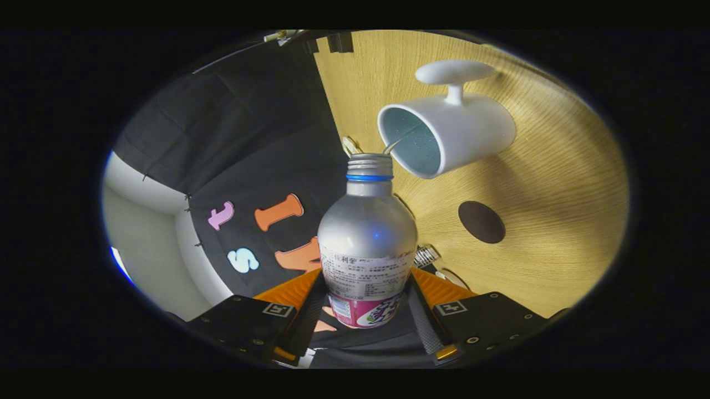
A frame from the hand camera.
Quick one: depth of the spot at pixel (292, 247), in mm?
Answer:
680 millimetres, roughly.
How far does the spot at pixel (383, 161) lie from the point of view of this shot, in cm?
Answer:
Approximately 9.5 centimetres.
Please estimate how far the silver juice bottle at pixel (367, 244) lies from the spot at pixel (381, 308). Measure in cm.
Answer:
Looks like 6.3 centimetres.
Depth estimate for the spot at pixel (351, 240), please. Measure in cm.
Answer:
I'd say 9.0 centimetres.
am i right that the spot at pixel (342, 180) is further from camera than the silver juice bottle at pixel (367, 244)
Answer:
yes
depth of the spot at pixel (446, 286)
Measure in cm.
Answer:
The depth is 9.4 centimetres.
